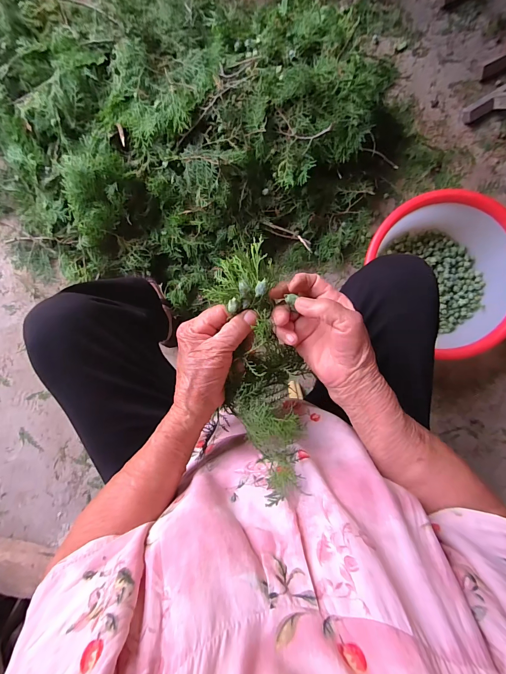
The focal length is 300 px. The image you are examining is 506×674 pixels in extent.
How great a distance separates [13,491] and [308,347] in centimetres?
94.3

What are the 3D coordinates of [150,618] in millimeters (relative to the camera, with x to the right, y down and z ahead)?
(-67, 185, 199)

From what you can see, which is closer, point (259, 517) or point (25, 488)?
point (259, 517)

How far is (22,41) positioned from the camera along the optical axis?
673 mm

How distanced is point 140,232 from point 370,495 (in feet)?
2.282

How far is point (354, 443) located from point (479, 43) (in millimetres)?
1046

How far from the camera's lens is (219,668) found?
172 mm

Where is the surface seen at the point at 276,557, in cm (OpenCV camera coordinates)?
(1.8, 17.1, 23.5)

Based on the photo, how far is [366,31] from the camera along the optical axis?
74.9 cm

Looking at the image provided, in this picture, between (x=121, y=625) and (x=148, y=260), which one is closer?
(x=121, y=625)

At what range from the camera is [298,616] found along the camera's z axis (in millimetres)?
195

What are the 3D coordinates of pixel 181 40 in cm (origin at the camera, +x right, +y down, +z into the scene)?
(-15.6, -65.1, 66.4)

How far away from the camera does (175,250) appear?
72.9 cm

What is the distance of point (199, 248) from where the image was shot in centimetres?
72.7

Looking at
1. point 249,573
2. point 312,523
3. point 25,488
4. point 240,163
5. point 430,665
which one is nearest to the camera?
point 430,665

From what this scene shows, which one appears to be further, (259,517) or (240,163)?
(240,163)

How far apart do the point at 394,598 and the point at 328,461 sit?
0.123 m

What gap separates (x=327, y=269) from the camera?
78.8cm

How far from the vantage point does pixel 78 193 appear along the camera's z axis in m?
0.630

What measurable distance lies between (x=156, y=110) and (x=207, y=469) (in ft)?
2.264

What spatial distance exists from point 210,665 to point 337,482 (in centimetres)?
15.3

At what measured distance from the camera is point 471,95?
2.471 feet

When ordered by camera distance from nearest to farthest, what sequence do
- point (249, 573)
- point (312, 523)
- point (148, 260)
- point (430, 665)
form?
point (430, 665) → point (249, 573) → point (312, 523) → point (148, 260)
